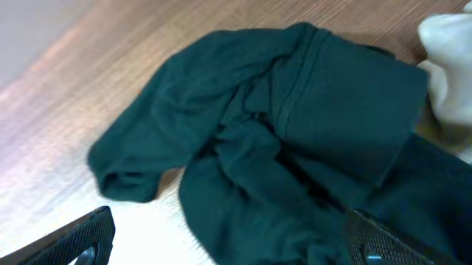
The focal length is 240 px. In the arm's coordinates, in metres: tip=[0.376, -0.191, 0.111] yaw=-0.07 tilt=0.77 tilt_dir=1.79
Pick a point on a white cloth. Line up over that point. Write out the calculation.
White cloth: at (450, 67)
Spot straight below the gripper: (263, 214)
Offset right in the picture ≈ 0.136 m
Offset up in the picture ≈ 0.101 m
Picture right, in the arm's axes = (cos(yaw), sin(yaw)) = (cos(-0.07), sin(-0.07)) = (0.998, -0.070)
Picture up, in the arm's axes = (-sin(yaw), cos(yaw)) = (0.070, 0.998)
Move = offset right · picture right + offset up · picture up = 0.136 · (0.998, -0.070) + 0.101 · (0.070, 0.998) = (0.143, 0.091) m
New position = tip + move = (0.376, -0.191) + (0.143, 0.091) = (0.519, -0.100) m
Distance to move = √(0.143² + 0.091²) = 0.169 m
Lined up already (within 0.02 m)? 0.169 ≥ 0.02, so no
